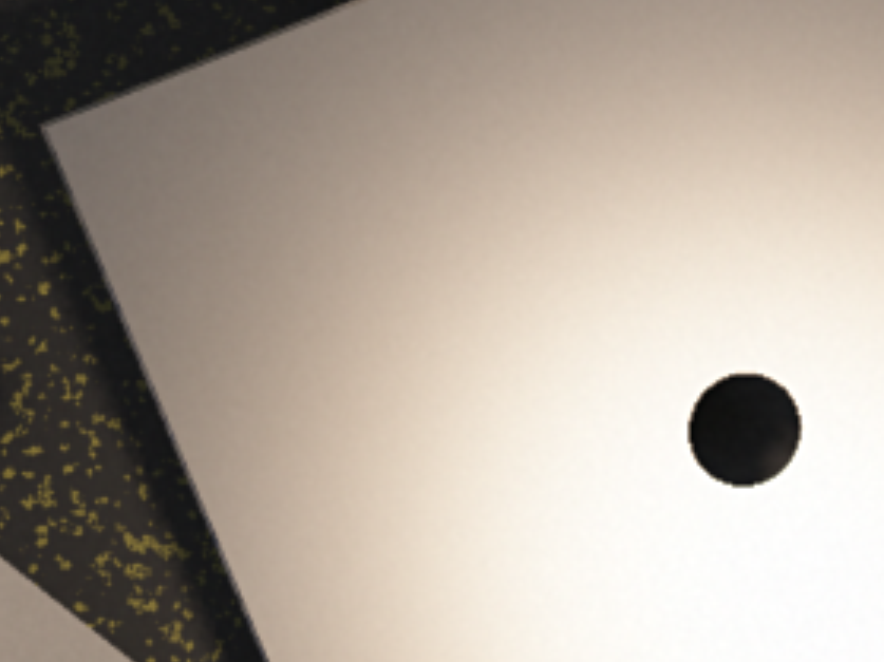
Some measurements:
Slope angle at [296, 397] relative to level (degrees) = 0°
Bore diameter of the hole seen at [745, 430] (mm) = 11 millimeters
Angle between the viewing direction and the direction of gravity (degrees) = 8°
